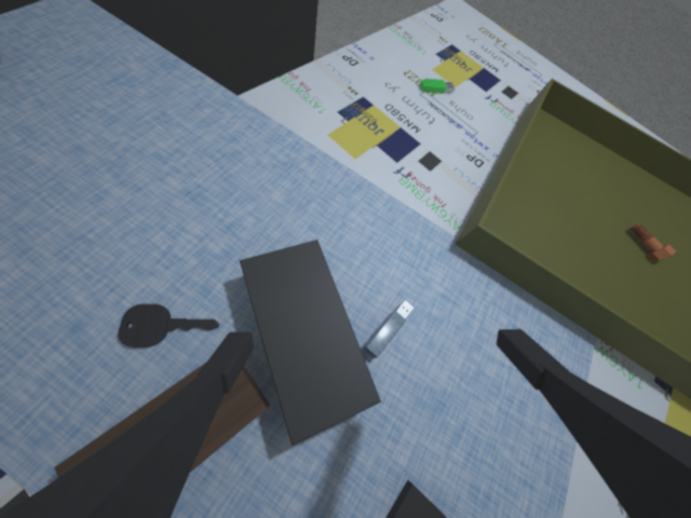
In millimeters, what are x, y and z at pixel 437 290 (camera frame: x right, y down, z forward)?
(75, 26, 227)

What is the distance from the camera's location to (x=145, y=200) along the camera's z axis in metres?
0.212

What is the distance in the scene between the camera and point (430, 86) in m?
0.321

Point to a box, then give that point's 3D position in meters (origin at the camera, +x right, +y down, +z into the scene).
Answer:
(308,340), at (-0.022, 0.048, 0.166)

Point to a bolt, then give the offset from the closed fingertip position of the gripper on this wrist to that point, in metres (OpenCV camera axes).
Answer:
(652, 244), offset (0.290, -0.045, 0.168)

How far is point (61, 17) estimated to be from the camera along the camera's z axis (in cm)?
26.8

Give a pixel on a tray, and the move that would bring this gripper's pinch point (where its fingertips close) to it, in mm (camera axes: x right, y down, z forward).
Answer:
(587,225), offset (234, -65, 176)

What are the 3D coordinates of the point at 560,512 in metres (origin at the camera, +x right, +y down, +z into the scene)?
(0.139, 0.163, 0.180)

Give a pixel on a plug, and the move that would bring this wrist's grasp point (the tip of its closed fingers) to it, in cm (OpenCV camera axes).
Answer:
(388, 330), offset (1.9, 2.0, 8.8)

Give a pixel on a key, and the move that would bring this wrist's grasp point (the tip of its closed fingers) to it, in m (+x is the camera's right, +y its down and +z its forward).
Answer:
(154, 325), offset (-0.131, 0.011, 0.069)

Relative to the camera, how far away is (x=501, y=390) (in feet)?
0.670

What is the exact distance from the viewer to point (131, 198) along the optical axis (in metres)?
0.210

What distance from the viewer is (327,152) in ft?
0.869

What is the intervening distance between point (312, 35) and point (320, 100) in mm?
534

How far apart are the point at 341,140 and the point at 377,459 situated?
0.261 metres

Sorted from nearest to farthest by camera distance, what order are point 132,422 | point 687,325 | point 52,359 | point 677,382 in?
1. point 132,422
2. point 52,359
3. point 677,382
4. point 687,325

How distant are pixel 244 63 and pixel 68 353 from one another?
0.635m

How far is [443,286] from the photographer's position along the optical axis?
9.02 inches

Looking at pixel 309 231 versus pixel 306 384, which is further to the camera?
pixel 309 231

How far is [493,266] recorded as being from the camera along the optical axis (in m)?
0.241

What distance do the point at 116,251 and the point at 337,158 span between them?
19.0 cm

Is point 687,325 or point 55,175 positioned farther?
point 687,325
